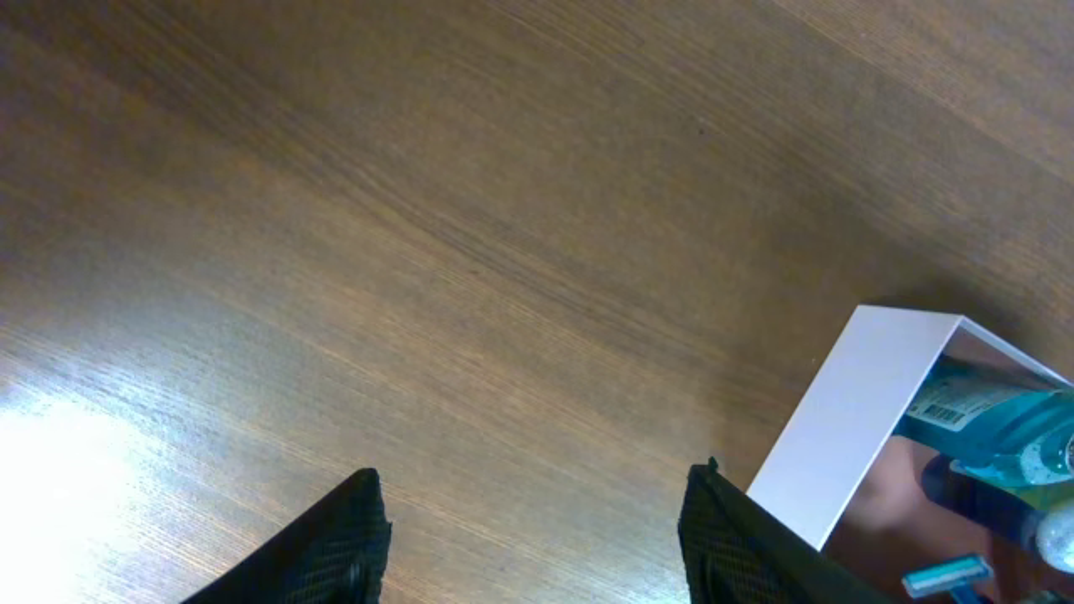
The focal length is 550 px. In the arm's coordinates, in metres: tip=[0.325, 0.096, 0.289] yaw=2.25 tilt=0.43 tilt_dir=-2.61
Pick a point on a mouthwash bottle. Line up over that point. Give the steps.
Mouthwash bottle: at (990, 418)
Spot straight below the gripper: (508, 334)
Offset right in the image ≈ 0.276 m
Offset up in the image ≈ -0.037 m
Image right, in the arm's axes = (cos(yaw), sin(yaw)) = (cos(2.25), sin(2.25)) = (-0.628, 0.778)
Image up, in the arm's axes = (-sin(yaw), cos(yaw)) = (-0.778, -0.628)
Move = offset right × image right + offset up × image up = 0.276 × (-0.628, 0.778) + (-0.037) × (-0.778, -0.628) = (-0.145, 0.238) m
Goal = tip + move = (0.325, 0.096) + (-0.145, 0.238) = (0.180, 0.334) m
Distance to move = √((-0.145)² + 0.238²) = 0.279 m
Already lined up (within 0.02 m)? 0.279 ≥ 0.02, so no
